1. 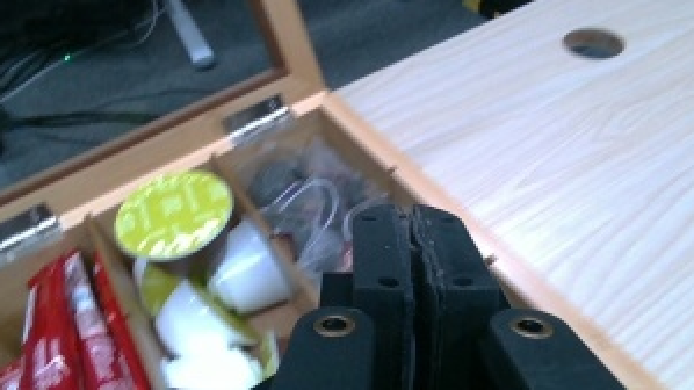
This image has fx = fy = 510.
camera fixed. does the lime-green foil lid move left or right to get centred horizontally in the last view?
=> Right
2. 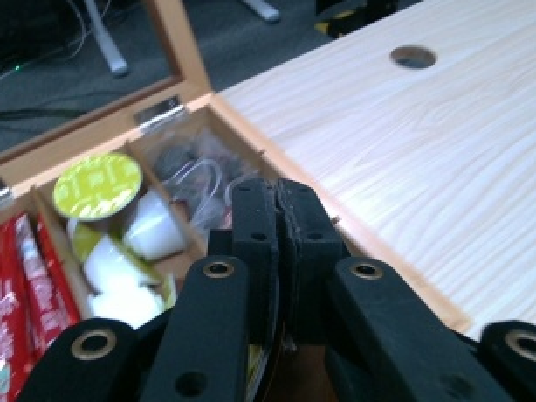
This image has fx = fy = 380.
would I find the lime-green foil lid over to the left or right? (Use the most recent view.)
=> Left
